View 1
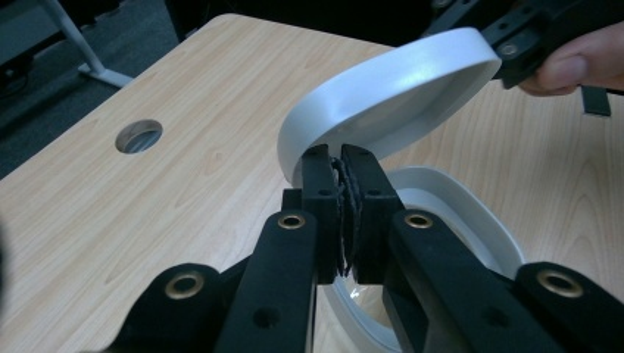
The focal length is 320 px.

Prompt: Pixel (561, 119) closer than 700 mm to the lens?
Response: Yep

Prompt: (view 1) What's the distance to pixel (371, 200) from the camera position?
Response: Roughly 82 mm.

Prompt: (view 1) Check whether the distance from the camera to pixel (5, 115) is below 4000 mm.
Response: Yep

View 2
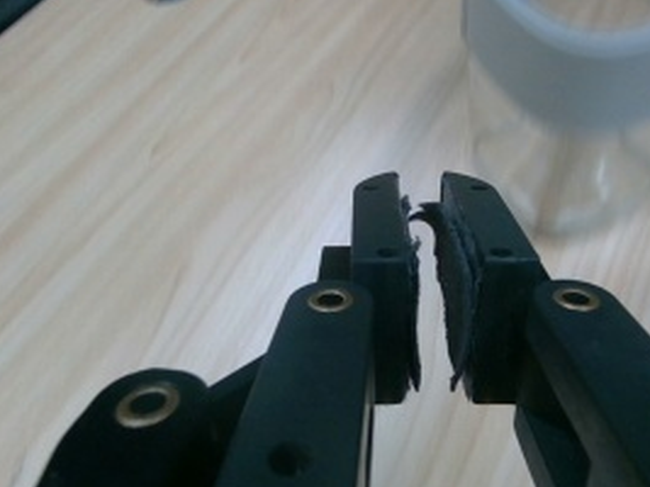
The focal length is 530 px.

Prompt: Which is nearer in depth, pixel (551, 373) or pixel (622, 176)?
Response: pixel (551, 373)

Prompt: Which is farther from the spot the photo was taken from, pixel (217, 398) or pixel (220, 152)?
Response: It would be pixel (220, 152).

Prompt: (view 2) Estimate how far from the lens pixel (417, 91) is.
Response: The camera is 265 mm from pixel (417, 91).

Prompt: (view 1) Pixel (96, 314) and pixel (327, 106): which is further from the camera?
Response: Farther: pixel (96, 314)

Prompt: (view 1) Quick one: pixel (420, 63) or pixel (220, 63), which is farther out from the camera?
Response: Pixel (220, 63) lies farther out.

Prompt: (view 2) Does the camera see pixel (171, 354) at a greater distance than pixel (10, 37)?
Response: Nope

